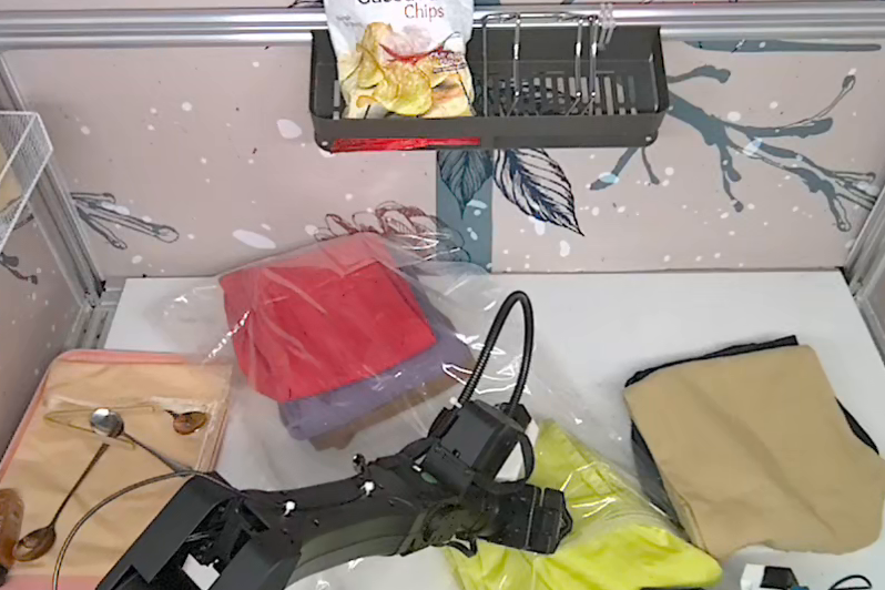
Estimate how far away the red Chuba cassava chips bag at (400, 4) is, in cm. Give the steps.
True size ≈ 16.2 cm
Edge pixels: (324, 4), (475, 4)
Size in pixels = 475 − 324 = 151 px
Focal length ≈ 810 px
Distance = focal length × true size ÷ size in pixels = 810 × 16.2 ÷ 151 = 86.9 cm
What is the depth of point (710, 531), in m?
0.865
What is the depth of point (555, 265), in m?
1.260
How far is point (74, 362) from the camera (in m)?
1.135
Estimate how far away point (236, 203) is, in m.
1.160
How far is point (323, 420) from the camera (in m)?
1.002
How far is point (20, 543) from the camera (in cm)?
93.6
